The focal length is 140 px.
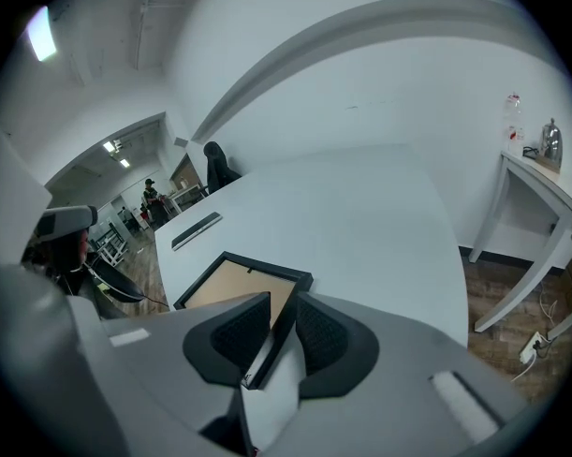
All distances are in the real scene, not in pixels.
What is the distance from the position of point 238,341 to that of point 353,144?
3.434 ft

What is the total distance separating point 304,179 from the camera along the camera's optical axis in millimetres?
438

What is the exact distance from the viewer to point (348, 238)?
0.574ft

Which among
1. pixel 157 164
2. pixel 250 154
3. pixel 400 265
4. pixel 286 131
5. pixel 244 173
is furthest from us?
pixel 157 164

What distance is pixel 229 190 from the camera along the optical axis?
69.1cm

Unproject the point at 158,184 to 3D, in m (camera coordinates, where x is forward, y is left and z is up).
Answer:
(4.715, 5.495, 1.849)

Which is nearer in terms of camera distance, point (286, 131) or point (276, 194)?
point (276, 194)

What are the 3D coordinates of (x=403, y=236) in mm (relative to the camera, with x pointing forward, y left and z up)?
(142, -142, -10)

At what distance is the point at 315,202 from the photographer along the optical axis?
0.930 ft

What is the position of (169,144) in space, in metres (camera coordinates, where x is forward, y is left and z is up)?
(2.679, 2.982, 2.137)

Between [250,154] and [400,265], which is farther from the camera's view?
[250,154]

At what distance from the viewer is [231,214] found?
0.382 m

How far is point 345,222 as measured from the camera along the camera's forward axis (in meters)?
0.201

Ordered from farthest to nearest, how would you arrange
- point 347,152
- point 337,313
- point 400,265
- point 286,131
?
point 286,131
point 347,152
point 400,265
point 337,313

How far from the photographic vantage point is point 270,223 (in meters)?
0.274

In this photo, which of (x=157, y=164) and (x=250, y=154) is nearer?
(x=250, y=154)

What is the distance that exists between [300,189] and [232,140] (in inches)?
64.28

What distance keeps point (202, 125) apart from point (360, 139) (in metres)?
1.952

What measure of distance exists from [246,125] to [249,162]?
1.385 feet

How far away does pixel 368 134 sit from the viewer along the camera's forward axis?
0.689 meters

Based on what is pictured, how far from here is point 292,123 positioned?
0.941m

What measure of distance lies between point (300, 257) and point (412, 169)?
36.7 cm

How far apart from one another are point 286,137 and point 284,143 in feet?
0.224
